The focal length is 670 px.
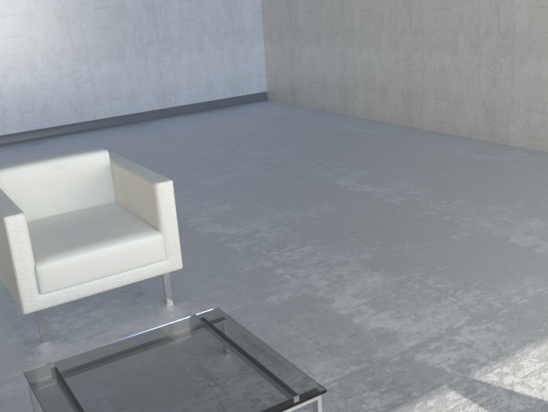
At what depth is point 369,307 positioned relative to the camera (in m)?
3.02

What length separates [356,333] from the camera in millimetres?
2803

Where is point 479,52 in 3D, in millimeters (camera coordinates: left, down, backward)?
(-1724, -1284, -5677)

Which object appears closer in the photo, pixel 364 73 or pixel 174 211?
pixel 174 211

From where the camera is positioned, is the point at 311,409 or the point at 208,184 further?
the point at 208,184

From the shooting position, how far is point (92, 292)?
2.95 meters

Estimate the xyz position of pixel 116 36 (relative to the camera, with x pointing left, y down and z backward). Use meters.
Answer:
(1.76, -1.89, -7.47)

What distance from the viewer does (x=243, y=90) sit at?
850cm

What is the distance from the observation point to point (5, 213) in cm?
273

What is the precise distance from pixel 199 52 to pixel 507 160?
420cm

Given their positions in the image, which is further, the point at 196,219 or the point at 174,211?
the point at 196,219

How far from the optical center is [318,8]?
739cm

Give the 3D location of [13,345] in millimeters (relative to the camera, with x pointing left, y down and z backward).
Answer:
(1135, 607, -2886)

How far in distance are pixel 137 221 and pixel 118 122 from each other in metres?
4.76

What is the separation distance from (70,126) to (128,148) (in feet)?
4.21

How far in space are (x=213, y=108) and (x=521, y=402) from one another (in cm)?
650

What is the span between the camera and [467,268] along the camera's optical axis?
3350 mm

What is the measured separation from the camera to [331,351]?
2.68 m

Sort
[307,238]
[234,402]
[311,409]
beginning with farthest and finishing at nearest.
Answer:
1. [307,238]
2. [311,409]
3. [234,402]

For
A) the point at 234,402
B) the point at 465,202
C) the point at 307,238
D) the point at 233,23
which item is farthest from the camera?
the point at 233,23

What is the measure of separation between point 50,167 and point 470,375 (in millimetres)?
2170

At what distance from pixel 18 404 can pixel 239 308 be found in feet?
3.42

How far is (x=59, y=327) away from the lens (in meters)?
3.02
